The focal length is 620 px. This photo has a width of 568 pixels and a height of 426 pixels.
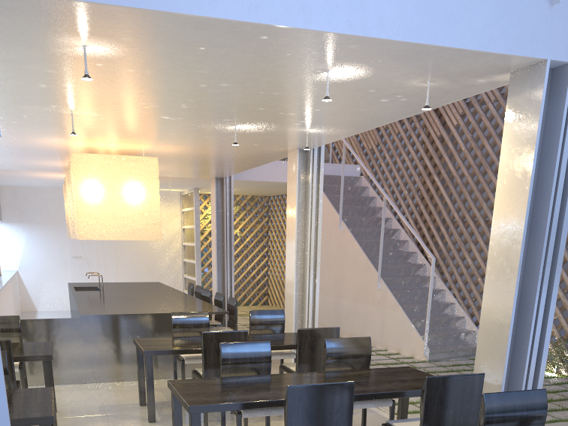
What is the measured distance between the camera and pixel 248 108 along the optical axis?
8.64 feet

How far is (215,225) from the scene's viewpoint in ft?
17.8

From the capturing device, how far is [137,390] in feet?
10.4

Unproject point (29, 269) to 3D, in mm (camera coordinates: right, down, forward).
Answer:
(-2659, 553, 6689)

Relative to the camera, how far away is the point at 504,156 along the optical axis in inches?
80.3

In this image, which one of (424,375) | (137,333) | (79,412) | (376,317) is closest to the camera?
(424,375)

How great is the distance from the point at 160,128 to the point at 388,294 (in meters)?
2.17

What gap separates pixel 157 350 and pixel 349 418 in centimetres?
120

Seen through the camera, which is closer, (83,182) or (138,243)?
(83,182)

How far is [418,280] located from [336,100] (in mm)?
2668

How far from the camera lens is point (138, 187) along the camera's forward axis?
3.56 meters

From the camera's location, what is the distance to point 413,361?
4.14 metres

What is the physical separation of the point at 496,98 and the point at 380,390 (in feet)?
10.5

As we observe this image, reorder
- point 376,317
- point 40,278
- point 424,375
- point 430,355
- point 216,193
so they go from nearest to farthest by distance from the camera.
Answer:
point 424,375 → point 430,355 → point 376,317 → point 216,193 → point 40,278

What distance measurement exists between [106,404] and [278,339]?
0.89 meters

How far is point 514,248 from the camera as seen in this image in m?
1.94

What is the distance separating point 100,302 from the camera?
3.99m

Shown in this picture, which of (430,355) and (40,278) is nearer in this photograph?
(430,355)

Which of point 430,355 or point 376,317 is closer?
point 430,355

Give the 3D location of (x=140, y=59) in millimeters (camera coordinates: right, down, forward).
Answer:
(-394, -389, 1973)

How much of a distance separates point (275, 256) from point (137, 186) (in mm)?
4133

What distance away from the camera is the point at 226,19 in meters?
1.64

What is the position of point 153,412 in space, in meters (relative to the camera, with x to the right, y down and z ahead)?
(-0.57, 0.81, 2.57)
